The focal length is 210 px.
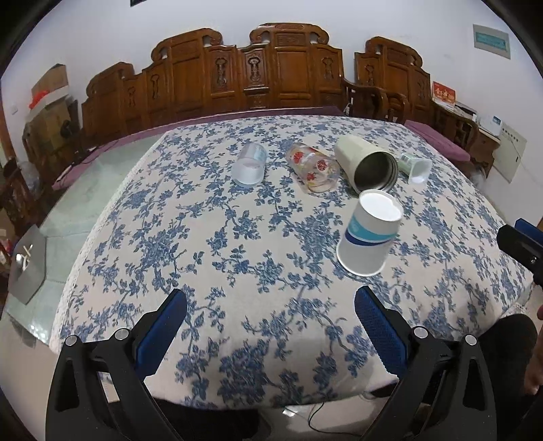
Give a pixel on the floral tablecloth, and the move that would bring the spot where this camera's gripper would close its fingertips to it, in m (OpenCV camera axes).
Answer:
(210, 237), offset (-0.086, -0.025, 0.160)

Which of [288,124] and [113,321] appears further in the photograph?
[288,124]

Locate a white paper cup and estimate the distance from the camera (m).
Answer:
(369,233), 0.197 m

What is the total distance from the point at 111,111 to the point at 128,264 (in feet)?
5.47

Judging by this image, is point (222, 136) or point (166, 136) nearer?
point (222, 136)

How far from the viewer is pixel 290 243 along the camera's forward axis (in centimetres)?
27.6

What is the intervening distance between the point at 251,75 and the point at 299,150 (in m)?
1.15

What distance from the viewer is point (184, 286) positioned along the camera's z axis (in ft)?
0.77

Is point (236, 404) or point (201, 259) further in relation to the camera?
point (201, 259)

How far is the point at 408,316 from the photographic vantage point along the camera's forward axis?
190mm

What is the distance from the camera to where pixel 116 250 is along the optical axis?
0.906ft

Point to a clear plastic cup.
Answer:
[250,165]

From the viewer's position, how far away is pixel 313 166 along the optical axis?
1.051 feet

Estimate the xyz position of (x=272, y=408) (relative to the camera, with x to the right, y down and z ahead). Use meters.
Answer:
(0.001, 0.164, 0.140)

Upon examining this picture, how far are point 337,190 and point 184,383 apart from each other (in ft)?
1.21

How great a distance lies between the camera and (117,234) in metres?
0.30

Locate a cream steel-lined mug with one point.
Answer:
(367, 163)

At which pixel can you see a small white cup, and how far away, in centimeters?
(415,166), 35.0 centimeters

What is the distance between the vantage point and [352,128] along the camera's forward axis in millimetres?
604

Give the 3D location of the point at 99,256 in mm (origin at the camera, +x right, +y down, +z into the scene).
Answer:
(-297, 45, 268)

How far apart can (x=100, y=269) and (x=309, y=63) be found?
1.51m

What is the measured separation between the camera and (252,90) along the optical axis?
114.1cm
